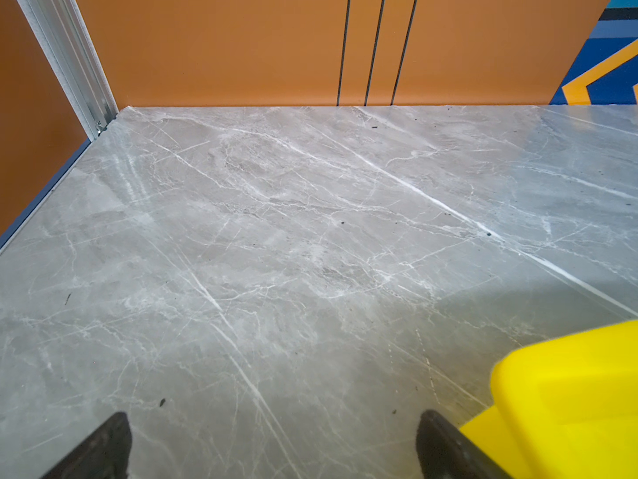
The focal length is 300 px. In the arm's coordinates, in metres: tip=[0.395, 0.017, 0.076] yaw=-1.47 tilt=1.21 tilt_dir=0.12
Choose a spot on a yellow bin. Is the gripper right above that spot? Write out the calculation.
Yellow bin: pixel (595, 424)
Spot straight below the gripper: (282, 472)
Error right in the picture ≈ 0.154 m
Error up in the picture ≈ 0.016 m
Picture right, in the arm's axes = (cos(yaw), sin(yaw)) = (cos(-1.47), sin(-1.47)) = (0.101, -0.995)
Picture up, in the arm's axes = (-sin(yaw), cos(yaw)) = (0.995, 0.101)
Move = error right · picture right + error up · picture up = 0.154 · (0.101, -0.995) + 0.016 · (0.995, 0.101) = (0.031, -0.152) m
Goal = tip + move = (0.395, 0.017) + (0.031, -0.152) = (0.426, -0.135) m
Length of the move = √(0.031² + (-0.152)²) = 0.155 m
Lined up (within 0.02 m)? 0.155 ≥ 0.02, so no
